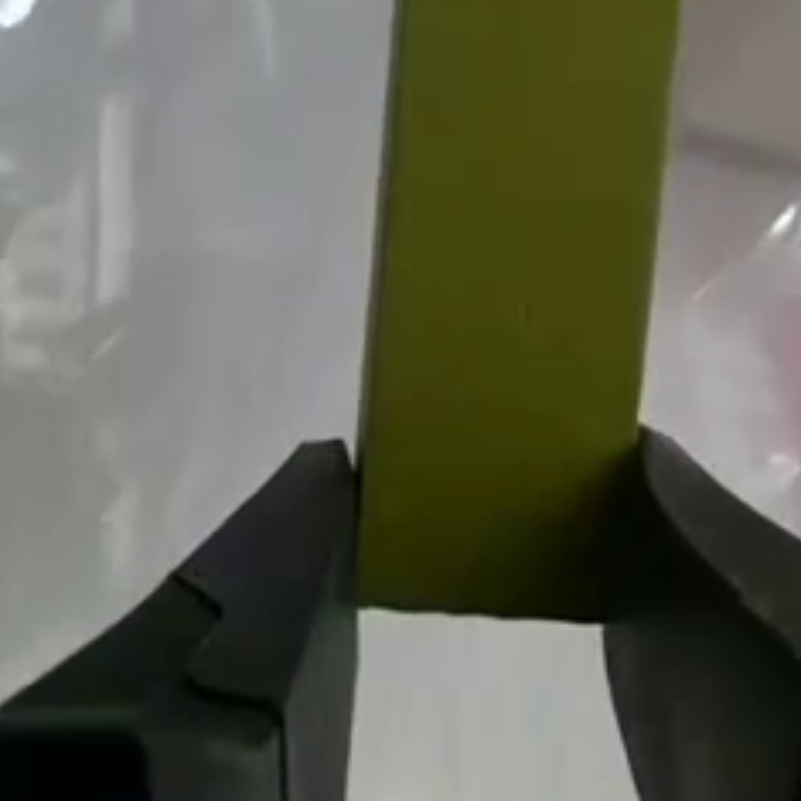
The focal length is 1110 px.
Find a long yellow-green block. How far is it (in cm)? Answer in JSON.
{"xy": [523, 182], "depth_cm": 9.3}
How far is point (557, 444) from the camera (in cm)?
9.5
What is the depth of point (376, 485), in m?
0.095
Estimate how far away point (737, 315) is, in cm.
34.0
